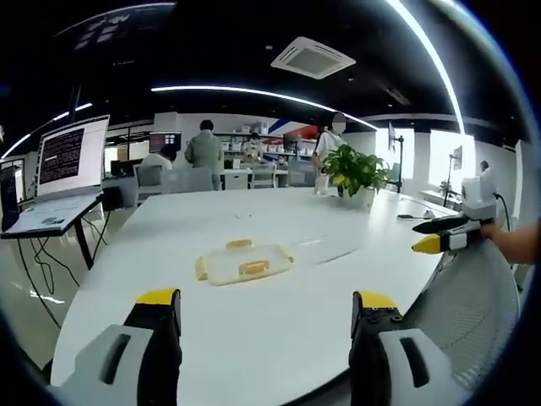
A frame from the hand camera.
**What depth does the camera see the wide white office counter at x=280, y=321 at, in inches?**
8.6 inches.

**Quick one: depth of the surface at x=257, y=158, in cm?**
488.7 centimetres.

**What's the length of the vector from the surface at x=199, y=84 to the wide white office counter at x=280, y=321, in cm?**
488.6 centimetres.

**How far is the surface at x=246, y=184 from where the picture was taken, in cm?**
336.7 centimetres.

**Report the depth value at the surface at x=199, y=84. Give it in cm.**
340.3 centimetres.

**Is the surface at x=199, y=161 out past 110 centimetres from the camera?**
Yes.

